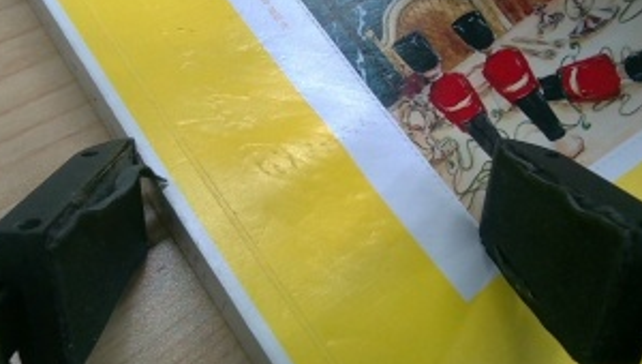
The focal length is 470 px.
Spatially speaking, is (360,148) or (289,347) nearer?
(289,347)

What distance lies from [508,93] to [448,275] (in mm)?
47

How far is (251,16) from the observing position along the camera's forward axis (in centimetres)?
11.1

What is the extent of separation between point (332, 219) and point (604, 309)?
0.151ft

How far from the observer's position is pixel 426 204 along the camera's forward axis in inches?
3.90

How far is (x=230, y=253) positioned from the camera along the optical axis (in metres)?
0.084

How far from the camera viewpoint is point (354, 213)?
3.72 inches

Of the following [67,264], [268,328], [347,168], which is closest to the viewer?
[67,264]

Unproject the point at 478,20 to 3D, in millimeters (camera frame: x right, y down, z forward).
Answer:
(39, -40, 118)

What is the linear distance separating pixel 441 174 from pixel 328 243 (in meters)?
0.031

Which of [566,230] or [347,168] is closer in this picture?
[566,230]

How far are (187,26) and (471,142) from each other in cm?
6.9

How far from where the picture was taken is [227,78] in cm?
10.0

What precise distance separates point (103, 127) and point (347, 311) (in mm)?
74

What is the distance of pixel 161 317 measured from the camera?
0.311 feet

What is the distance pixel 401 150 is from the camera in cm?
10.3

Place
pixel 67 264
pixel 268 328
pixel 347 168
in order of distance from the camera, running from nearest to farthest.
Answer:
1. pixel 67 264
2. pixel 268 328
3. pixel 347 168

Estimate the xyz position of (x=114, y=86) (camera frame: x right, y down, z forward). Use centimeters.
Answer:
(-4.3, -2.0, 9.2)

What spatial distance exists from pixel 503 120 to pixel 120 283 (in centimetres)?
8.9

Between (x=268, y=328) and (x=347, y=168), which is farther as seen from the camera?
(x=347, y=168)

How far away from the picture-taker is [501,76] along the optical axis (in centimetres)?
11.3

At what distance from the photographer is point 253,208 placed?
0.089 m

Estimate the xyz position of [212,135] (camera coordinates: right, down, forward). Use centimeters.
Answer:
(-2.2, -0.9, 9.4)
